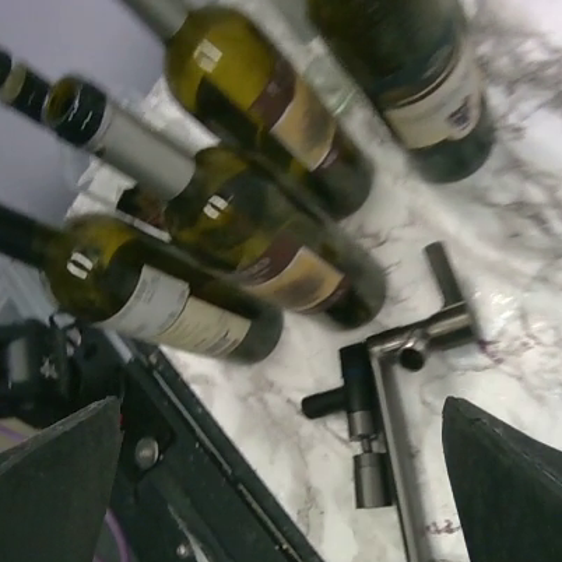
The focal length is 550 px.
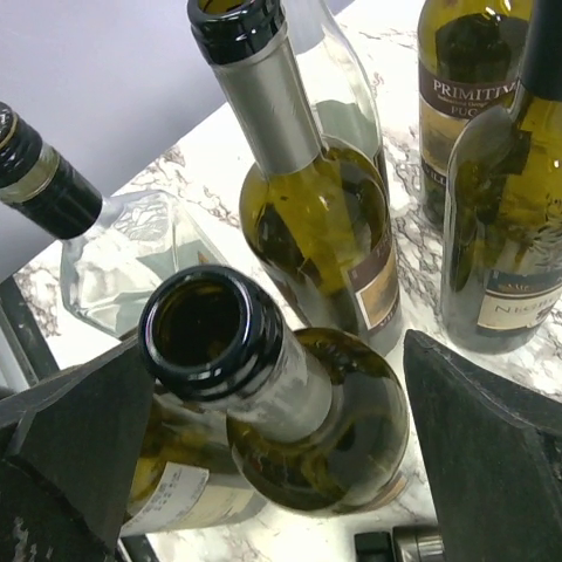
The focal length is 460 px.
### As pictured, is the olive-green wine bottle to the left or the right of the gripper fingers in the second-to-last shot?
left

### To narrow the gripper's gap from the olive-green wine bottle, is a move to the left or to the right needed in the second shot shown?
right

